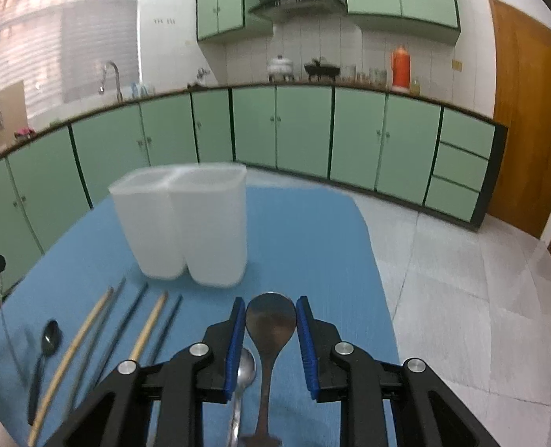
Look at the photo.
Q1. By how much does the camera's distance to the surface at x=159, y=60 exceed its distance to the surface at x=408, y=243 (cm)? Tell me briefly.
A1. Looks like 49 cm.

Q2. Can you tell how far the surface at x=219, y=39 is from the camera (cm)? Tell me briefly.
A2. It's 197 cm away.

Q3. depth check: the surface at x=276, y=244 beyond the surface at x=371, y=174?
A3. no

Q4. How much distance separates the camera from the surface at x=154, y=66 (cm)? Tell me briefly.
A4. It's 169 cm away.

